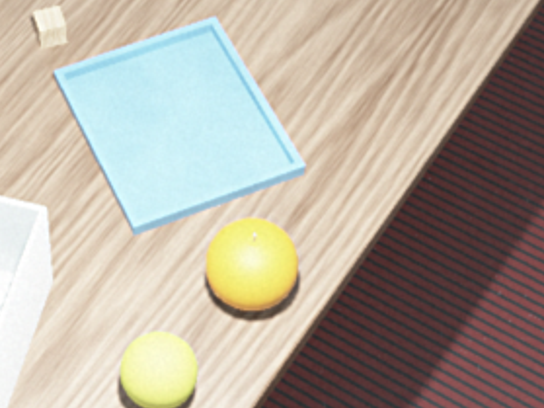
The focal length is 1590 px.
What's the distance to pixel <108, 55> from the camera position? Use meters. About 1.57 metres.
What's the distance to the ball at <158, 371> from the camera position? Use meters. About 1.33 metres.
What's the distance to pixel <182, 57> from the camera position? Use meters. About 1.60 metres.
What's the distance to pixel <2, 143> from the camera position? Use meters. About 1.52 metres.
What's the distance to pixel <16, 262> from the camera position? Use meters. About 1.42 metres.
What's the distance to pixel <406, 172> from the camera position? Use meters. About 1.54 metres.
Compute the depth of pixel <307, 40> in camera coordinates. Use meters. About 1.62 metres.
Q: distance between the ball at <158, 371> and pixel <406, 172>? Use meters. About 0.35 metres.
